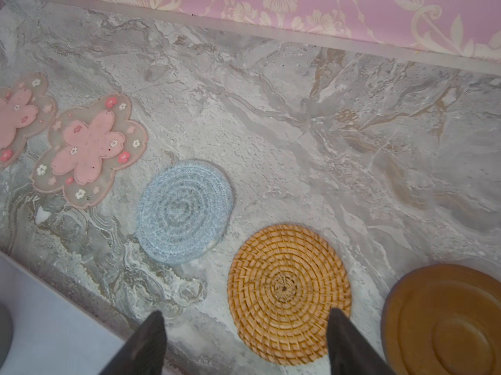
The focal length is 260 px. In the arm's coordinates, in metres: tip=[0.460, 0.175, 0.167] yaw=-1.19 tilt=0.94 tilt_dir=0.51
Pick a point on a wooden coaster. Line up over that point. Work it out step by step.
Wooden coaster: pixel (469, 339)
Spot straight below the gripper: (269, 318)
Error right in the picture ≈ 0.150 m
Error up in the picture ≈ -0.014 m
Picture right, in the arm's axes = (cos(yaw), sin(yaw)) = (cos(-1.19), sin(-1.19)) = (0.372, -0.928)
Picture up, in the arm's axes = (-sin(yaw), cos(yaw)) = (0.928, 0.372)
Move = error right × picture right + error up × picture up = 0.150 × (0.372, -0.928) + (-0.014) × (0.928, 0.372) = (0.043, -0.144) m
Target = tip + move = (0.460, 0.175) + (0.043, -0.144) = (0.503, 0.031) m
Length of the move = √(0.043² + (-0.144)²) = 0.150 m
Already lined up (within 0.02 m)? 0.150 ≥ 0.02, so no
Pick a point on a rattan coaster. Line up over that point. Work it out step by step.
Rattan coaster: pixel (288, 294)
Spot straight below the gripper: (269, 318)
Error right in the picture ≈ 0.018 m
Error up in the picture ≈ 0.018 m
Picture right, in the arm's axes = (cos(yaw), sin(yaw)) = (cos(-1.19), sin(-1.19)) = (0.372, -0.928)
Picture up, in the arm's axes = (-sin(yaw), cos(yaw)) = (0.928, 0.372)
Move = error right × picture right + error up × picture up = 0.018 × (0.372, -0.928) + 0.018 × (0.928, 0.372) = (0.023, -0.010) m
Target = tip + move = (0.460, 0.175) + (0.023, -0.010) = (0.483, 0.165) m
Length of the move = √(0.023² + (-0.010)²) = 0.025 m
Already lined up (within 0.02 m)? 0.025 ≥ 0.02, so no
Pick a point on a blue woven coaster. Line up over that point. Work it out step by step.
Blue woven coaster: pixel (184, 211)
Spot straight below the gripper: (269, 318)
Error right in the picture ≈ -0.085 m
Error up in the picture ≈ 0.094 m
Picture right, in the arm's axes = (cos(yaw), sin(yaw)) = (cos(-1.19), sin(-1.19)) = (0.372, -0.928)
Picture up, in the arm's axes = (-sin(yaw), cos(yaw)) = (0.928, 0.372)
Move = error right × picture right + error up × picture up = -0.085 × (0.372, -0.928) + 0.094 × (0.928, 0.372) = (0.056, 0.114) m
Target = tip + move = (0.460, 0.175) + (0.056, 0.114) = (0.516, 0.289) m
Length of the move = √(0.056² + 0.114²) = 0.127 m
Already lined up (within 0.02 m)? 0.127 ≥ 0.02, so no
